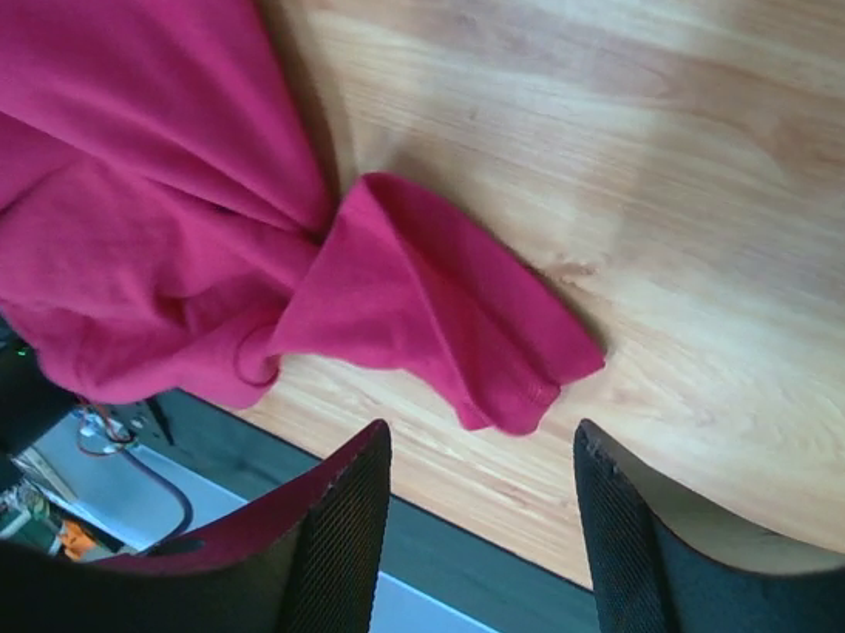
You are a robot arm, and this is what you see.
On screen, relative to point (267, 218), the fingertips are lower.
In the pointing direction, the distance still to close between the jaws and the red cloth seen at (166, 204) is 7.8 cm.
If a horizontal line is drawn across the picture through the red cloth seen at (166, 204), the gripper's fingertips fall below it.
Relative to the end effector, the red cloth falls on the left.
